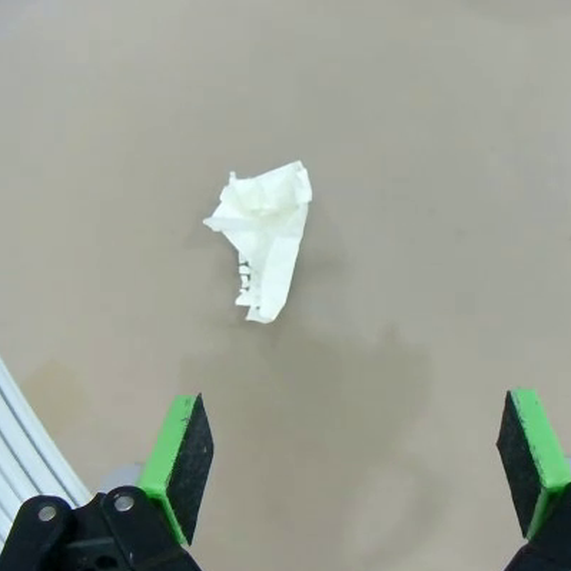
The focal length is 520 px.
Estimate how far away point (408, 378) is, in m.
0.34
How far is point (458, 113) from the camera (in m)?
0.37
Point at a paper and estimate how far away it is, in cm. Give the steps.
Location: (264, 209)
Edges: (204, 223), (297, 247)
Apparent size = sqrt((297 - 204)^2 + (247 - 223)^2) = 96 px
Physical size ≈ 6.0 cm
Distance from the camera = focal length * physical size / apparent size = 520 * 6.0 / 96 = 32.5 cm
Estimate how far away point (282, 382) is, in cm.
33.0
